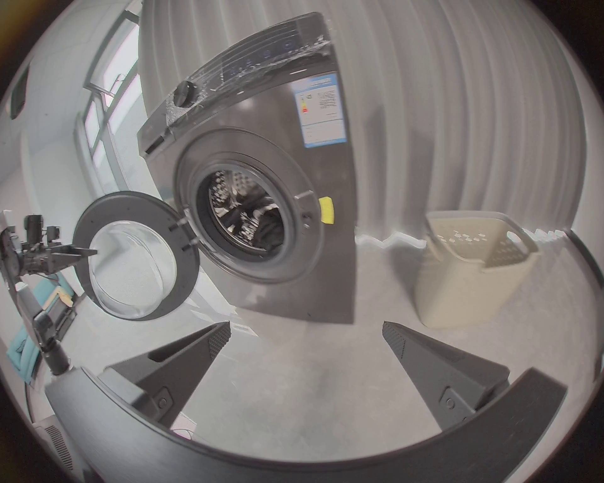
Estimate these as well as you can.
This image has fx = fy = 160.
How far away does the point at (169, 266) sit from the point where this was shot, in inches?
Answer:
roughly 16.9 in
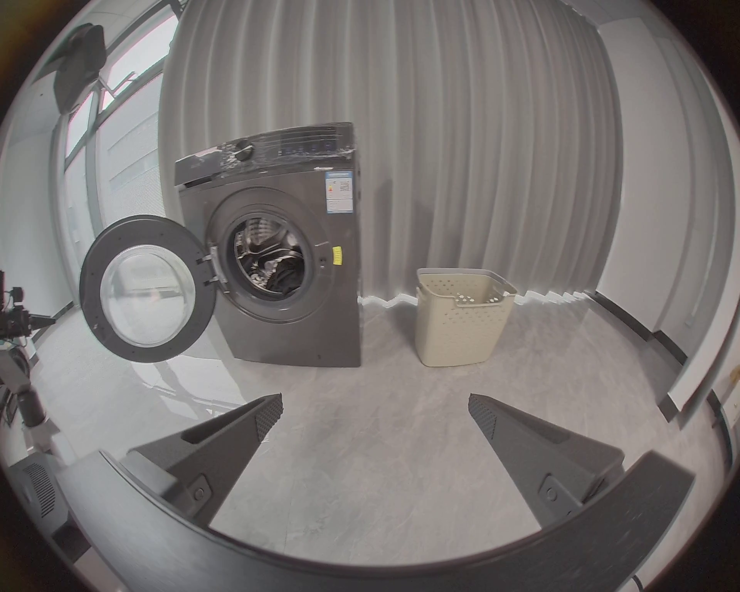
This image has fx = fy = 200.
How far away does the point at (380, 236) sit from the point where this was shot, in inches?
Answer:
roughly 42.2 in
